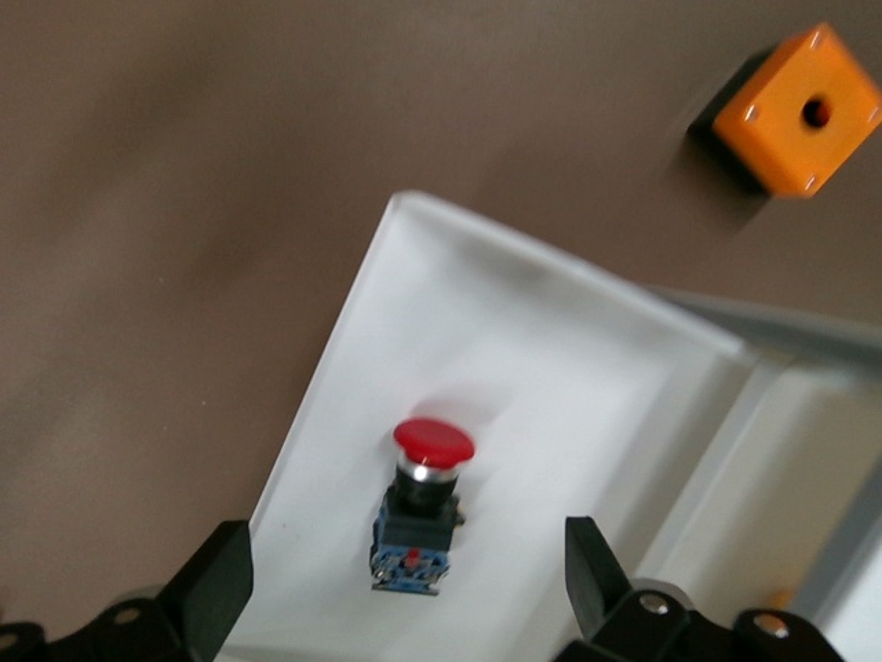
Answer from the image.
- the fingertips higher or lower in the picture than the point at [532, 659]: higher
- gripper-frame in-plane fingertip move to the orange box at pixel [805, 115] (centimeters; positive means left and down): -25.0, -18.0
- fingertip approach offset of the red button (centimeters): 8.2
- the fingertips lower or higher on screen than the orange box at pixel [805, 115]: lower
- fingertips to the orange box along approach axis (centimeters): 20.3
